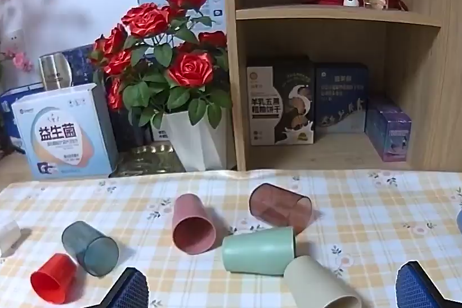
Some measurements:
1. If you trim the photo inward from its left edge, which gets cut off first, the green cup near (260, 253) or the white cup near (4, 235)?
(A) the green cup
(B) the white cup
B
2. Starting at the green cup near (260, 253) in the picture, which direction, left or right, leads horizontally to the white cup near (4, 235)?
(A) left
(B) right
A
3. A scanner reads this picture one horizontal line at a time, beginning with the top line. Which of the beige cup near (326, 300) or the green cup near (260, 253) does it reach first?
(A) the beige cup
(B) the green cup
B
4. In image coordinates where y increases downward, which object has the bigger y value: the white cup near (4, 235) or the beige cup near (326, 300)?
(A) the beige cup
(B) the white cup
A
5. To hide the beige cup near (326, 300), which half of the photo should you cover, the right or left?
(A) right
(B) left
A
